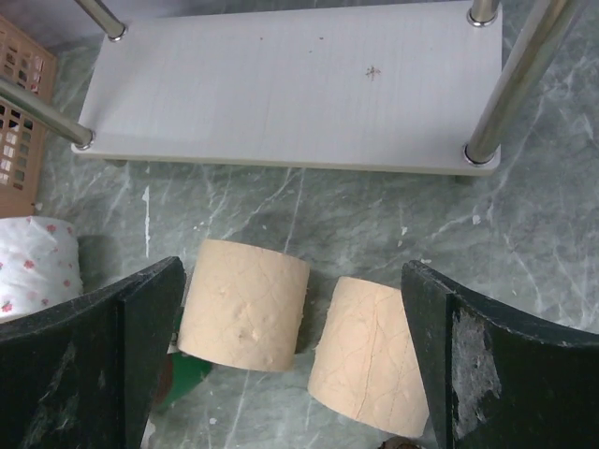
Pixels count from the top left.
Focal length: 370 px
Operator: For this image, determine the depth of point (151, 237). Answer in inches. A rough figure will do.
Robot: 19 in
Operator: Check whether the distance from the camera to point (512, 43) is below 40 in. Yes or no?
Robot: yes
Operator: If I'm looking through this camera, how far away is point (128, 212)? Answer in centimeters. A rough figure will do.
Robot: 50 cm
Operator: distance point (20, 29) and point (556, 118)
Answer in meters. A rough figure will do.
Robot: 0.74 m
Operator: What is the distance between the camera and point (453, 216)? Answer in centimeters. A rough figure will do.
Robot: 41 cm
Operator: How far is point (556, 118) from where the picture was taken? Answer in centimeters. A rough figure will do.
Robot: 41 cm
